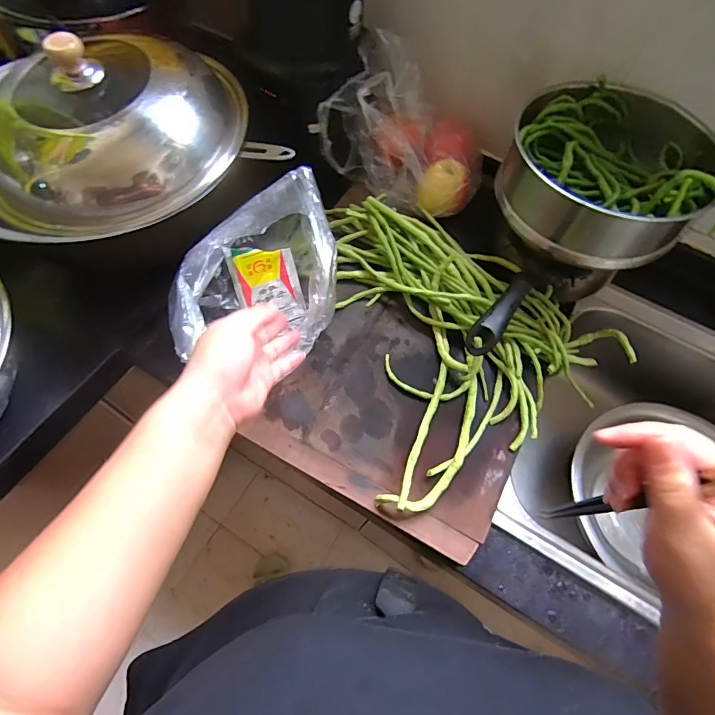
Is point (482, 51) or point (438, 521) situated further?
point (482, 51)

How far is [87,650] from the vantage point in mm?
239

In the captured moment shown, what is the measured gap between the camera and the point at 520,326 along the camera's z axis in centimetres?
54.2

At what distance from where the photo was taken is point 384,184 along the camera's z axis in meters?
0.676

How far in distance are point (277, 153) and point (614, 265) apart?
1.378 ft

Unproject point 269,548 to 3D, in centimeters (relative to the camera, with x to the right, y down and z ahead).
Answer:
(-24.9, 54.2, 119.9)

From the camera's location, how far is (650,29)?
508 mm

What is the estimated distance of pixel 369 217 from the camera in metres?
0.597

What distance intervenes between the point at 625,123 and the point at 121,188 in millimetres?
636

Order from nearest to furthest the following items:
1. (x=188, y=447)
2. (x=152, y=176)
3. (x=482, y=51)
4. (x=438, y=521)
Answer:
(x=188, y=447), (x=438, y=521), (x=152, y=176), (x=482, y=51)

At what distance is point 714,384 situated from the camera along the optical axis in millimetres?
657

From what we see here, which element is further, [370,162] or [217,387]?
[370,162]

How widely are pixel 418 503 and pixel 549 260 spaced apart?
33.7cm

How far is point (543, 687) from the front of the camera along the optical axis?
21.8 centimetres

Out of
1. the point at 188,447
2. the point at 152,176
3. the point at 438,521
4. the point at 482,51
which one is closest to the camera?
the point at 188,447

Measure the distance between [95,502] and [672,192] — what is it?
1.886ft

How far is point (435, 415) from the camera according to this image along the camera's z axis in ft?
1.677

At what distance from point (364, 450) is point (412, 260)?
0.866 ft

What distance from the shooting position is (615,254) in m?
0.507

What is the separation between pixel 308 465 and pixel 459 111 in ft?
2.007

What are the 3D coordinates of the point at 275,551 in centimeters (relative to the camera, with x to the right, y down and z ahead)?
(-23.3, 55.0, 119.6)

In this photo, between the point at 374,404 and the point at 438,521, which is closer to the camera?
the point at 438,521

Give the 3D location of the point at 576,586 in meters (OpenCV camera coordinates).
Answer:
(0.244, 0.255, 0.471)
